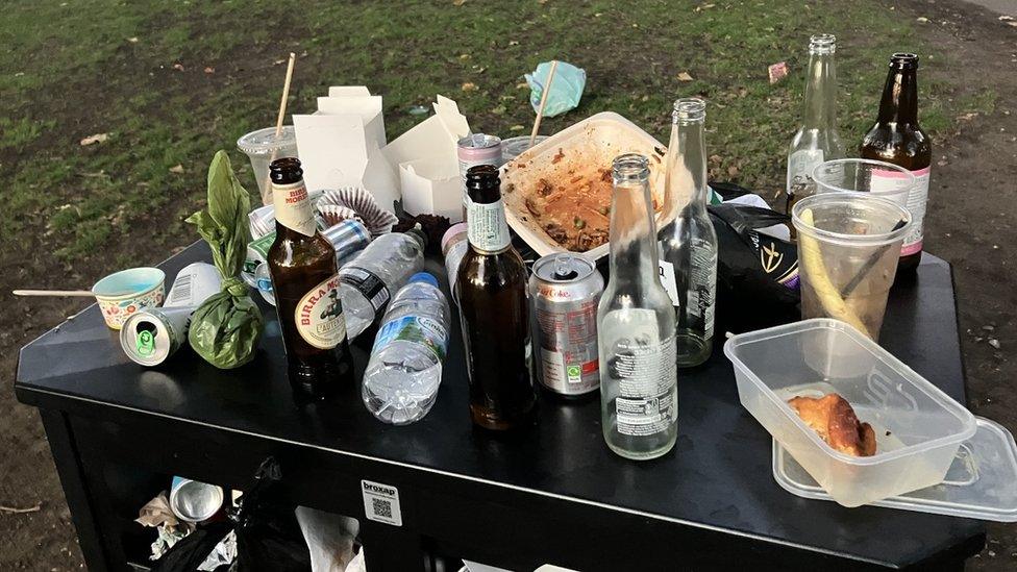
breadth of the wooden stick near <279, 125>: 0.3in
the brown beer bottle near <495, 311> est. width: 2.1in
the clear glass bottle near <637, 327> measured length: 9.1in
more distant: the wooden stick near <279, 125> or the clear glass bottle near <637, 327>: the wooden stick
